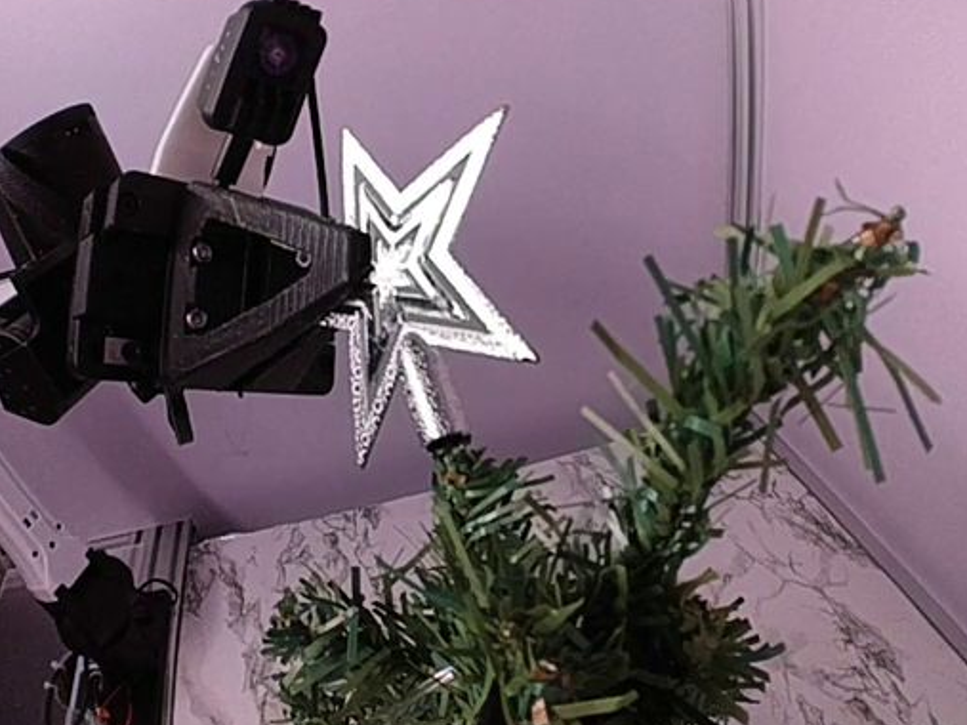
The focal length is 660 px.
Input: Starting at the tree at 565,643 in the picture, which direction, left or right, leads horizontally to the star at 416,275?
Output: left
Input: If a torch held at the camera lights two identical objects, which ends up lit more strongly, the star at 416,275 or the tree at 565,643?
Output: the tree
Input: In a depth map from this camera where larger values mean farther, would the tree at 565,643 have a larger value than the star at 416,275?
Output: no
Input: Which of the star at 416,275 or the tree at 565,643 has the larger y coordinate if y increases upward in the image?
Output: the star
Input: Is the x-value of the tree at 565,643 larger than that of the star at 416,275 in the image?
Output: yes
